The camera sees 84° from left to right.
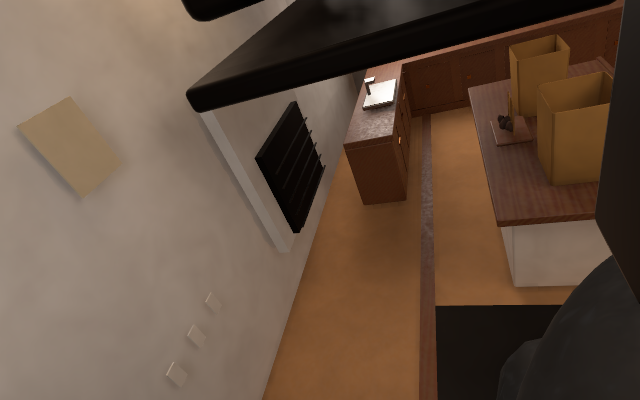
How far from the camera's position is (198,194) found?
2.58m

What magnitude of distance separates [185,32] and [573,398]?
9.888 ft

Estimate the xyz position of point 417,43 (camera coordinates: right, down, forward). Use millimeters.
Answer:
(389, -625, 1423)

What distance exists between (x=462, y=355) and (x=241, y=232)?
2509 mm

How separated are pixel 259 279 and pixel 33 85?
2.12 metres

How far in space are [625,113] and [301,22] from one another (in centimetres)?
226.4

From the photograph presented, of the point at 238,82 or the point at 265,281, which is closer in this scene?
the point at 238,82

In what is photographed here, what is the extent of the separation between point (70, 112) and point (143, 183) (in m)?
0.55

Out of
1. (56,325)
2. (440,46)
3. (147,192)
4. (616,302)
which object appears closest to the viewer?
(616,302)

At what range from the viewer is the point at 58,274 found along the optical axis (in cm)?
164.6

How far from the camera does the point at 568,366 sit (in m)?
0.30

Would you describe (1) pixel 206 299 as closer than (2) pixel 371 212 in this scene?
Yes

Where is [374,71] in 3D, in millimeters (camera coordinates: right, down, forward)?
(849, -2001, 5550)

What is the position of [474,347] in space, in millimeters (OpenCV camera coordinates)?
(297, 283, 685)

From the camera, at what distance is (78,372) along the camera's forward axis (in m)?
1.68

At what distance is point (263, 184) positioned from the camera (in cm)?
310.4

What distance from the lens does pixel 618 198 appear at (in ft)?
1.01

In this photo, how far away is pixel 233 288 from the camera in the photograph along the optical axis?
110.98 inches

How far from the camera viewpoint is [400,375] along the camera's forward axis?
2763mm

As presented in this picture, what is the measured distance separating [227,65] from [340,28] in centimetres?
65.6

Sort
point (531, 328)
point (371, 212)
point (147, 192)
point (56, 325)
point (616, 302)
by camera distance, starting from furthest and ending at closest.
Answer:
point (371, 212) > point (147, 192) > point (56, 325) > point (531, 328) > point (616, 302)

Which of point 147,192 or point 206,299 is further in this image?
point 206,299

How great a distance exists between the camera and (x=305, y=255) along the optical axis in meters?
4.11
